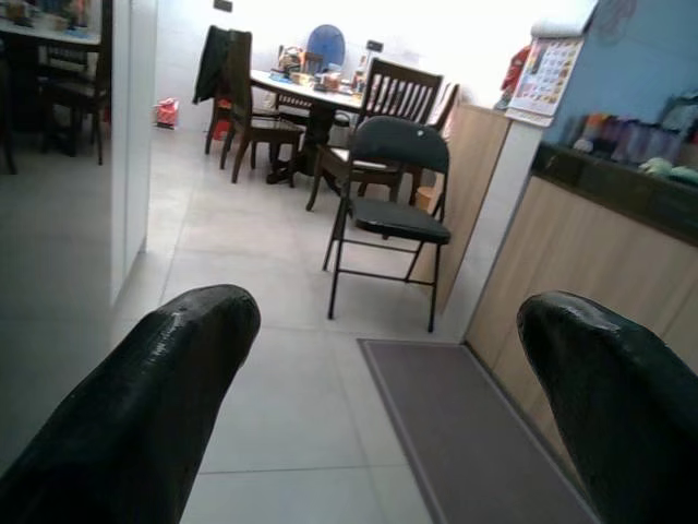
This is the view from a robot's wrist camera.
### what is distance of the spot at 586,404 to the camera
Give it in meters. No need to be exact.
0.08

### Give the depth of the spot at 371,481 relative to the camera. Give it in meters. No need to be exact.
1.03

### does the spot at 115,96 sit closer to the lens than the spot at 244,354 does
No.

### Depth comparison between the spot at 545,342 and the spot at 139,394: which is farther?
spot at 545,342

